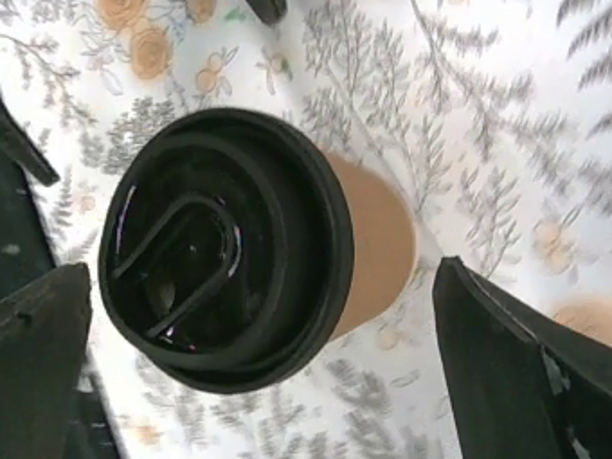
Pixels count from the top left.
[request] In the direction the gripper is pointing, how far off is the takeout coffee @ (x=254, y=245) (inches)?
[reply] Around 1.4 inches forward.
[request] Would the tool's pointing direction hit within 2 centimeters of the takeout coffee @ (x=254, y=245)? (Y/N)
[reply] N
